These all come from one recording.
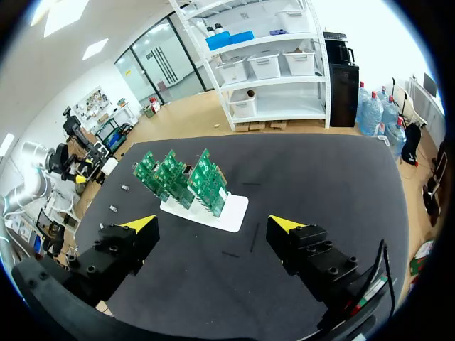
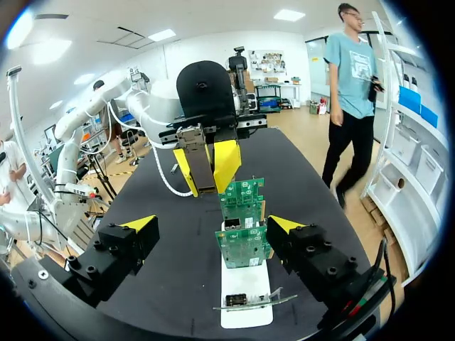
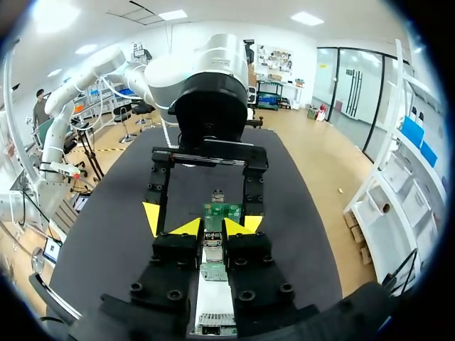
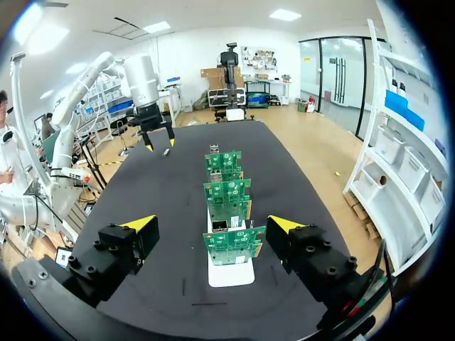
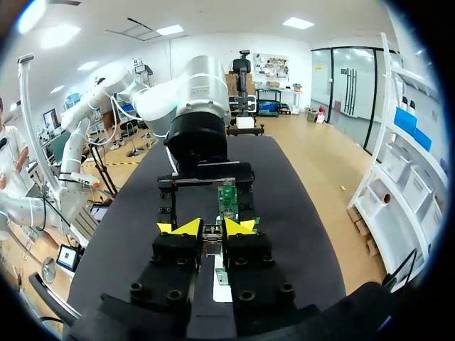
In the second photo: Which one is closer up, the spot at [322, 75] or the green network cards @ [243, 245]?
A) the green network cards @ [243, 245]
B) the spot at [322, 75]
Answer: A
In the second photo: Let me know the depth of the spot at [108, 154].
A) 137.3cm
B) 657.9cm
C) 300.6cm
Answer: C
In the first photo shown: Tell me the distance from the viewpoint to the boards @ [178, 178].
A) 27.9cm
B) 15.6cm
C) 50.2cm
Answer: A
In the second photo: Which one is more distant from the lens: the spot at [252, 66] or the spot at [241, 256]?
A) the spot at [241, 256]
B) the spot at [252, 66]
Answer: B
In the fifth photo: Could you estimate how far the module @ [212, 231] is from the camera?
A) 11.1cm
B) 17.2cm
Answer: A
